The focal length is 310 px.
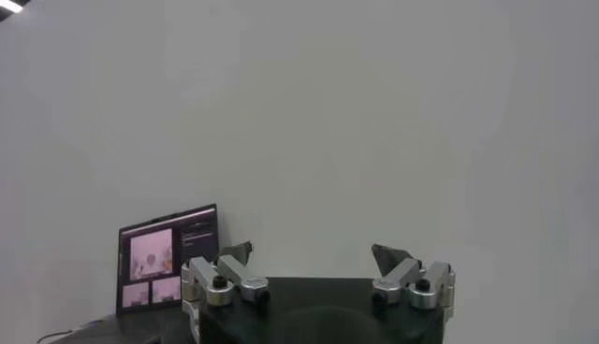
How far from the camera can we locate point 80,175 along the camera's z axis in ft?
3.65

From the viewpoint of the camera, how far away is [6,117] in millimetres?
1320

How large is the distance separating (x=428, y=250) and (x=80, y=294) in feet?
3.65

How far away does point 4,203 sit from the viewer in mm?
1265

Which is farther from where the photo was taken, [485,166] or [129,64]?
[129,64]

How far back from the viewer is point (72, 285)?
1.06m

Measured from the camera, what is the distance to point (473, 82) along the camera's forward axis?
0.67 m

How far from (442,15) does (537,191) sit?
0.45m

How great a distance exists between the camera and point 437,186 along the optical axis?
670 millimetres

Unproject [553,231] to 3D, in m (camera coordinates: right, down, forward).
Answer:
(0.482, 0.111, 0.582)

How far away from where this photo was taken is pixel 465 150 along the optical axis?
659mm

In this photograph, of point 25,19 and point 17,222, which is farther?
point 25,19

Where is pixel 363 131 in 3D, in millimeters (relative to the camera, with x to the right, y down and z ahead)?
(152, -102, 750)

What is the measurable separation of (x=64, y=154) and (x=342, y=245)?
111.1 centimetres

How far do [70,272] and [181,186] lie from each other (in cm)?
55.4

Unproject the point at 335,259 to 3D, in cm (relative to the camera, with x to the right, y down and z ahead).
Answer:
(8.2, 20.4, 73.1)

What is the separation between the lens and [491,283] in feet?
1.99

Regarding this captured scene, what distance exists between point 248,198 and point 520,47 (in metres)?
0.72

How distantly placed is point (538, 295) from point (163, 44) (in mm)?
1240

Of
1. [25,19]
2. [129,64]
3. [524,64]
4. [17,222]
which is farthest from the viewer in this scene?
[25,19]

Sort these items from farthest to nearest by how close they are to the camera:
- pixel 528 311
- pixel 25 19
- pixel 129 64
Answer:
pixel 25 19 > pixel 129 64 > pixel 528 311

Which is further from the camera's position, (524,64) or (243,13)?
(243,13)

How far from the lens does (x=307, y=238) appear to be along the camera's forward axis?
76.5cm
